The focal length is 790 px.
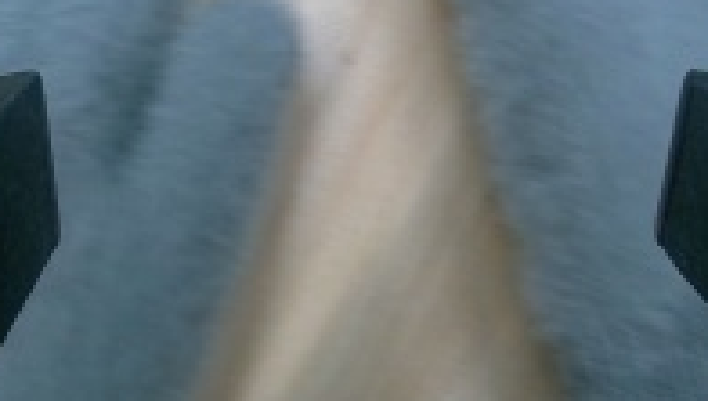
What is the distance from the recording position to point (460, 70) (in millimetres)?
190

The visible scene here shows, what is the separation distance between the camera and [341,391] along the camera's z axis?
162 millimetres

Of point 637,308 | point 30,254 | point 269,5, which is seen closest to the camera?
point 30,254

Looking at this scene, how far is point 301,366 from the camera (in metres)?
0.164

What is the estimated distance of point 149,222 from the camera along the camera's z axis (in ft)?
0.509

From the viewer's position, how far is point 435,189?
179 millimetres

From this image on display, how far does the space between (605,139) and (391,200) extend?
0.154 feet

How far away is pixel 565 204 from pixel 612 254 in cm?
1.4

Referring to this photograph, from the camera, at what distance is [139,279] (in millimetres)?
152

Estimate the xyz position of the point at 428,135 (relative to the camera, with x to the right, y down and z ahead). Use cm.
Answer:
(1.7, -1.5, 18.3)

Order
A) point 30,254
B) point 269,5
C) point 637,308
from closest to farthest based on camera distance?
point 30,254, point 637,308, point 269,5

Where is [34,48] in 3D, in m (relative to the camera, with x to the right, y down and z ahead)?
(-0.069, -0.033, 0.162)

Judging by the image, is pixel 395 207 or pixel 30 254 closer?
pixel 30 254

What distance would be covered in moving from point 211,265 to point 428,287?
0.046 meters

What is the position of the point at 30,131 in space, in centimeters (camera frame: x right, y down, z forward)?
(-4.0, -0.9, 9.5)

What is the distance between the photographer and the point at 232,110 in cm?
16.2

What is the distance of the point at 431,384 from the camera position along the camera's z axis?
0.537 ft

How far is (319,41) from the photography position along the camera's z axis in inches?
7.51

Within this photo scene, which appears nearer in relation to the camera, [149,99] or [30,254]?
[30,254]

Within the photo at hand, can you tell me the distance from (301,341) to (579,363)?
0.055 metres

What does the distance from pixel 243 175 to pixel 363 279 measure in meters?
0.034

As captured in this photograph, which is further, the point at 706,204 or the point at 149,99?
the point at 149,99
